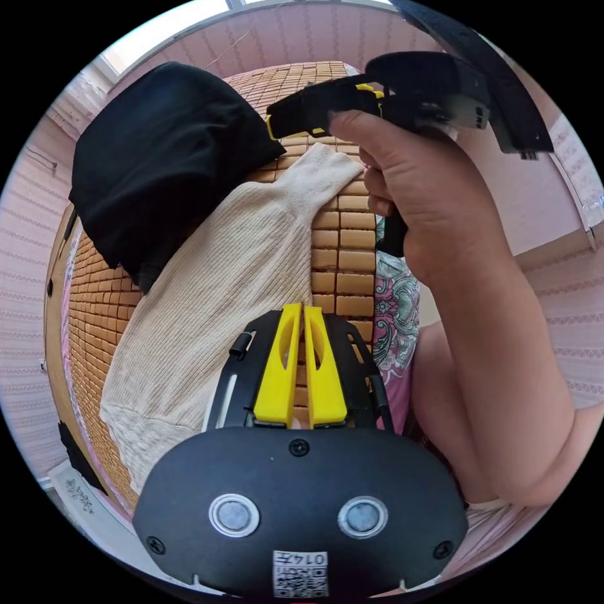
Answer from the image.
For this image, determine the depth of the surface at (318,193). It's roughly 22.9 cm from the lens.
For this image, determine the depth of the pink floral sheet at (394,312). It's roughly 22.5 cm from the lens.
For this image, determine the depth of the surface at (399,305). It's roughly 22.6 cm from the lens.
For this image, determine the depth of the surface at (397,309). It's roughly 22.6 cm from the lens.
